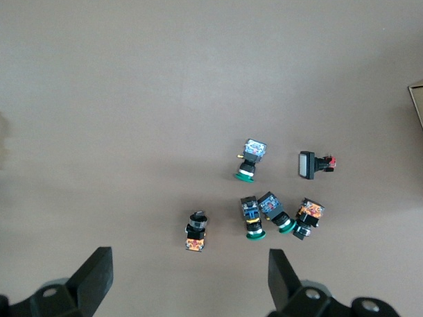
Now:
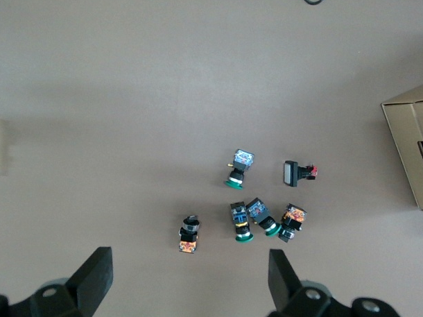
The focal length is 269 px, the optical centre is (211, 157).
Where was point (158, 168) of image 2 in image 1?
[162, 161]
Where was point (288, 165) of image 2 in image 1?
[304, 156]
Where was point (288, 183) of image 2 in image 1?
[303, 175]
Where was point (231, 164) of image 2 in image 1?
[242, 155]
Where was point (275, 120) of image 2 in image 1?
[289, 106]
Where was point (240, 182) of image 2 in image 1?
[251, 175]
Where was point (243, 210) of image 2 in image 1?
[254, 205]
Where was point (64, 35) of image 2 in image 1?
[58, 17]
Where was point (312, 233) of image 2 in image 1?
[330, 230]
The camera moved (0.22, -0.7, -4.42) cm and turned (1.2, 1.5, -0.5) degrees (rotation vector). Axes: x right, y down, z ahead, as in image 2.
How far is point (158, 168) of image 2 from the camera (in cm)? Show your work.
In image 1: (162, 161)
Lens distortion: small
Corrected for the turn = (162, 161) rotated by (-1.2, -1.5, 0.5) degrees = (155, 166)
Disparity in x = 155 - 158 = -3 px, too small to triangulate
Depth ≈ 57.2 cm
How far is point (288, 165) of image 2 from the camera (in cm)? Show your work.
In image 1: (304, 156)
Lens distortion: small
Corrected for the turn = (304, 156) rotated by (-1.2, -1.5, 0.5) degrees = (296, 162)
Disparity in x = 296 - 288 = 8 px, too small to triangulate
Depth ≈ 54.5 cm
